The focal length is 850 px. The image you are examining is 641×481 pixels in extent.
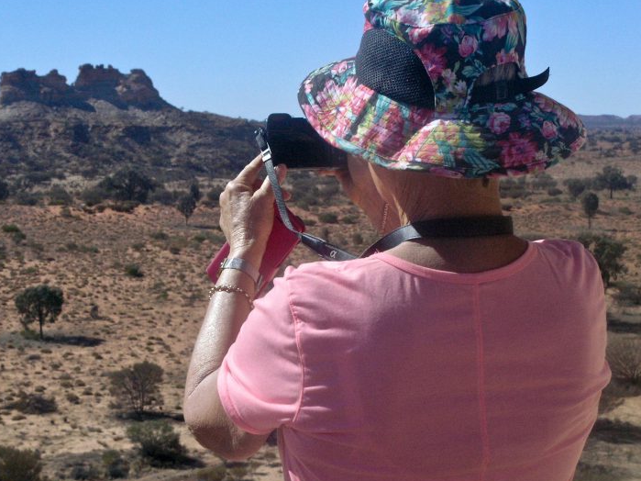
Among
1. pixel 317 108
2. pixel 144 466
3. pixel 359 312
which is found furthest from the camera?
pixel 144 466

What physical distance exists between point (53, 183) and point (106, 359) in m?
42.2

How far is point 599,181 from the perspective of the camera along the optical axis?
5041 cm

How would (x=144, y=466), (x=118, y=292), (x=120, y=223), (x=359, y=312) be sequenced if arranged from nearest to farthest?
(x=359, y=312)
(x=144, y=466)
(x=118, y=292)
(x=120, y=223)

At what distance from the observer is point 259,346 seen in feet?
4.16

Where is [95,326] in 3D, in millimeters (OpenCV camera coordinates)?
(-5618, 2141, 21326)

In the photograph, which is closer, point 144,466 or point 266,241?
point 266,241

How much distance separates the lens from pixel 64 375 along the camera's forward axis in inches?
676

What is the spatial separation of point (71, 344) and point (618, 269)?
14.6m

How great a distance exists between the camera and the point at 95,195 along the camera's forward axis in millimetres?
44690

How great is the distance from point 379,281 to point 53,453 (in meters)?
13.3

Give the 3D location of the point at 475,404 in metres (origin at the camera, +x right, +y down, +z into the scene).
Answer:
(0.23, 0.24, 1.29)

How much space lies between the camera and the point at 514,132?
4.28 ft

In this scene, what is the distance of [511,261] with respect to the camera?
134cm

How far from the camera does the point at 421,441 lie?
1276mm

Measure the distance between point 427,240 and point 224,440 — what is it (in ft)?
1.50

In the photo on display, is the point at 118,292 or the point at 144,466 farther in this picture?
the point at 118,292

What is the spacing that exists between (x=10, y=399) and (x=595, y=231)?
24562 millimetres

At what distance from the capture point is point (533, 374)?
1334 mm

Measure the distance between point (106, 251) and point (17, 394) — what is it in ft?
53.1

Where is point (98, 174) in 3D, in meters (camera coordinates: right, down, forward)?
(-16.17, -4.78, 61.82)

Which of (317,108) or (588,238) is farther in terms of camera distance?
(588,238)

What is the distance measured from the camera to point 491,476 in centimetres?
134
